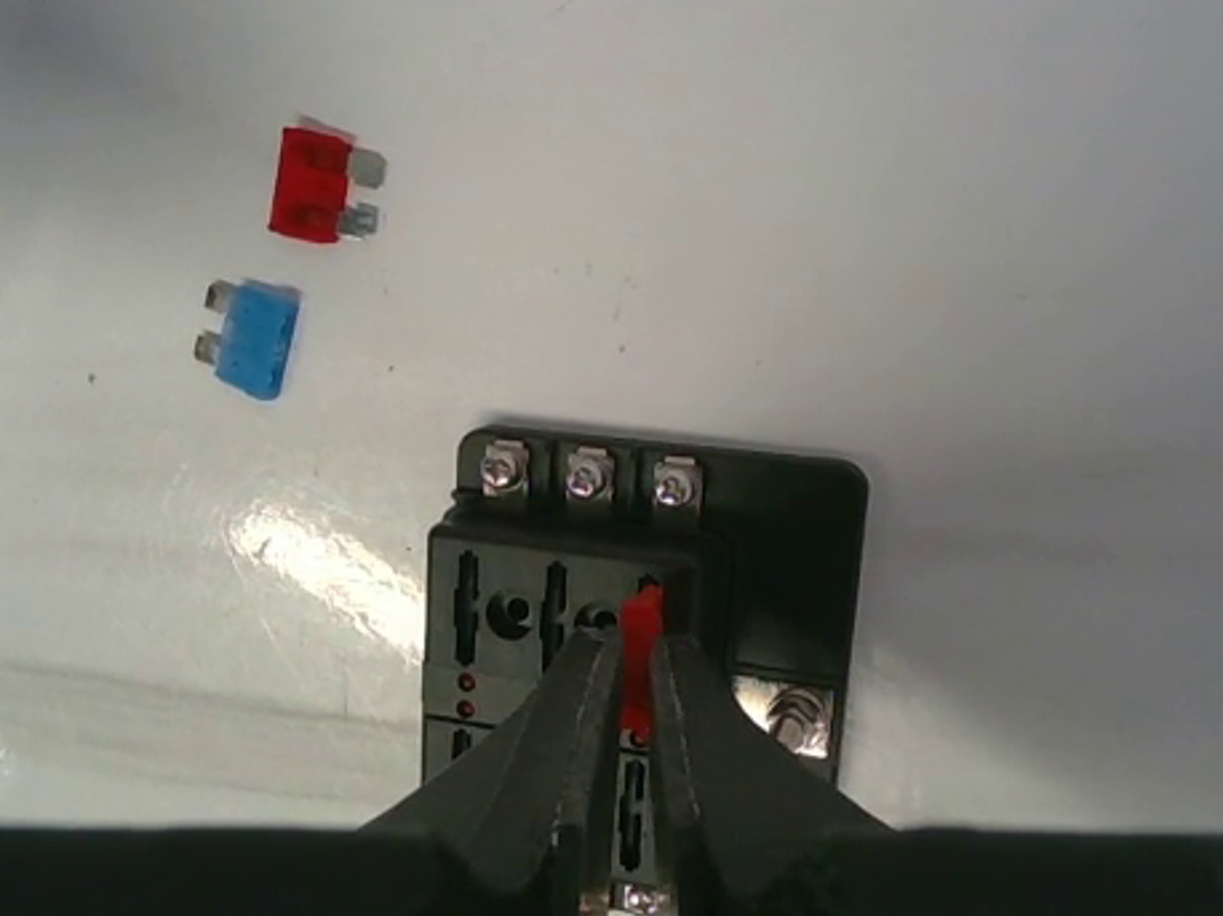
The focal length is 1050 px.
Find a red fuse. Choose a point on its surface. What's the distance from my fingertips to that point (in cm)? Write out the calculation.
Where the fingertips would meet: at (613, 654), depth ≈ 14.9 cm
Red fuse: at (321, 161), depth ≈ 18.4 cm
Forward = object depth − fingertip depth = 18.4 − 14.9 = 3.5 cm
Right of the fingertips ≈ -5.3 cm
Down from the fingertips ≈ -8.2 cm
Distance = √(forward² + right² + down²) = √(3.5² + (-5.3)² + (-8.2)²) = 10.4 cm
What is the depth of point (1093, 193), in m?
0.154
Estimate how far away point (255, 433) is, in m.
0.200
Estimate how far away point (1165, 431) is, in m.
0.157
